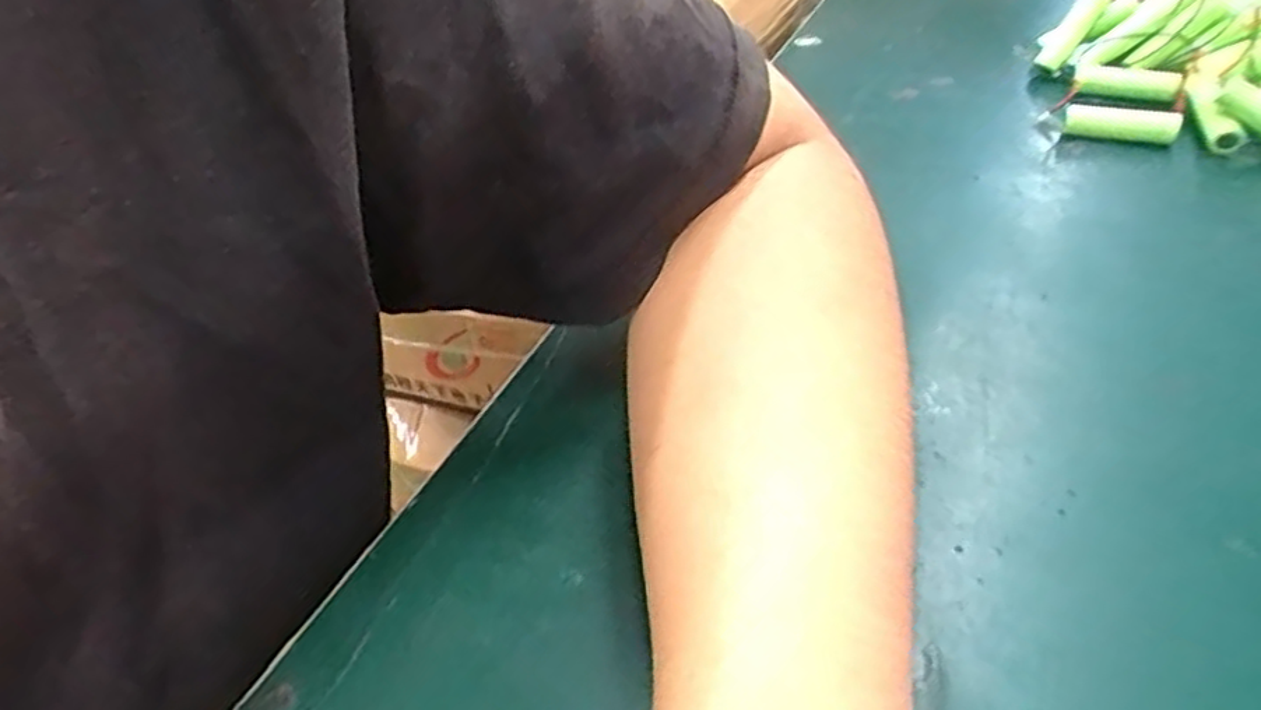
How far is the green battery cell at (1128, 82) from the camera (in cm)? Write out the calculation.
Edge pixels: (1071, 78), (1181, 87)
True span ≈ 5.9 cm
Apparent span = √((1181 − 1071)² + (87 − 78)²) = 110 px
Focal length ≈ 840 px
Distance from the camera = focal length × true span ÷ apparent span = 840 × 5.9 ÷ 110 = 45.1 cm
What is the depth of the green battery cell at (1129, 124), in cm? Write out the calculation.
Edge pixels: (1062, 118), (1180, 129)
True span ≈ 5.9 cm
Apparent span = √((1180 − 1062)² + (129 − 118)²) = 119 px
Distance from the camera = focal length × true span ÷ apparent span = 840 × 5.9 ÷ 119 = 41.6 cm
